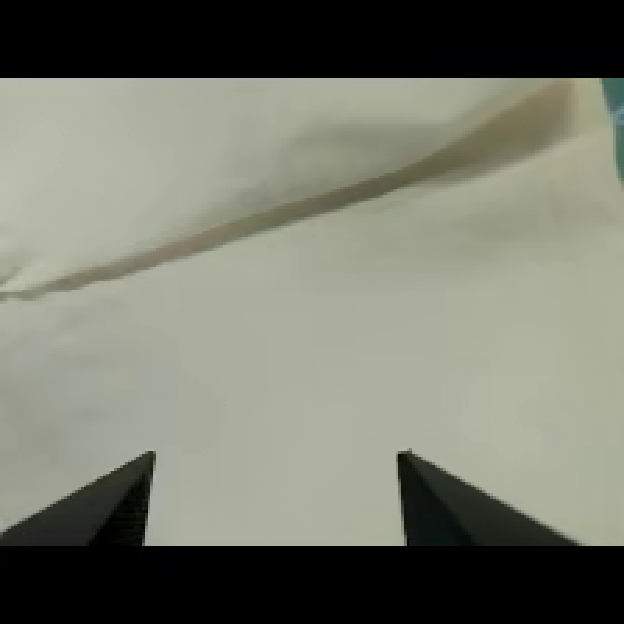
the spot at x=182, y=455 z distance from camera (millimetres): 361
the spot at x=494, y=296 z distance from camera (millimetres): 225
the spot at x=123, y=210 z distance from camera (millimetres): 336
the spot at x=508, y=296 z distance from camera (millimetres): 222
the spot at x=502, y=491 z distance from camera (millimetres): 242
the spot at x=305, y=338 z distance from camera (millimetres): 283
